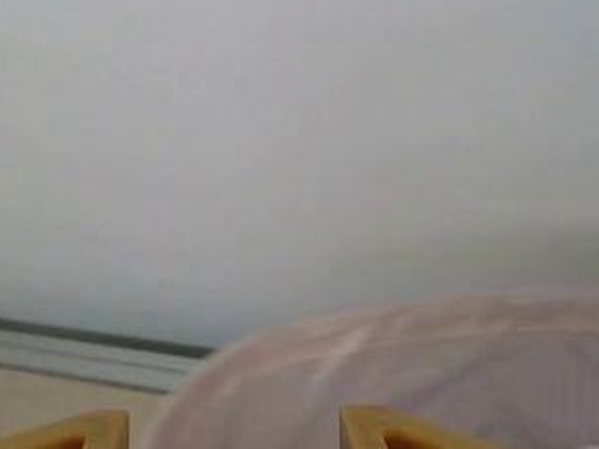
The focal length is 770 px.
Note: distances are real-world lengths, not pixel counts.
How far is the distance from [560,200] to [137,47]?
0.341 metres

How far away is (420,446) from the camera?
84mm

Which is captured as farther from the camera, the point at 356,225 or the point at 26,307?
the point at 26,307

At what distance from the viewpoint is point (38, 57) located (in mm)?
623

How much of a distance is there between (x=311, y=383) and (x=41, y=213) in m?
0.485

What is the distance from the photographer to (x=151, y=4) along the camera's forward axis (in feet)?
1.841

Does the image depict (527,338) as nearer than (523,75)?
Yes

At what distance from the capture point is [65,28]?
1.955ft

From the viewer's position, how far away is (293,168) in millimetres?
629

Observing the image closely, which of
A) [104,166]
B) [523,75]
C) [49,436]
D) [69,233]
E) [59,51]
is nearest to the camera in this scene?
[49,436]

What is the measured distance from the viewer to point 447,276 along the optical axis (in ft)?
2.171

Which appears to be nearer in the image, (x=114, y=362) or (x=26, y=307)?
(x=114, y=362)

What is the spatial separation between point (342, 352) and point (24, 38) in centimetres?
41.7

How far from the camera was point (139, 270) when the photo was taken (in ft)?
2.525

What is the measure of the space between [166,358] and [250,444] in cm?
40.0

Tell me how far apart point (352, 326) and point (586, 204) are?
30.3 cm

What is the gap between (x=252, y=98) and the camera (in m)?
0.593

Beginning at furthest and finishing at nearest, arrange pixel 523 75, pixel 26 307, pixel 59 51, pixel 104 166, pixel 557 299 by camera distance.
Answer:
pixel 26 307, pixel 104 166, pixel 59 51, pixel 523 75, pixel 557 299

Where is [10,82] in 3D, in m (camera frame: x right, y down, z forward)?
(-0.254, -0.124, 0.650)

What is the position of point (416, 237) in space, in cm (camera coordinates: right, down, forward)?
(9.5, 0.9, 64.3)

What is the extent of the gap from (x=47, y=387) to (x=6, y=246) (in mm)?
171

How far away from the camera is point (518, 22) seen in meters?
0.499

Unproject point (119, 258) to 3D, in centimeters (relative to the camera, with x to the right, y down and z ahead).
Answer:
(-18.1, 3.4, 76.7)
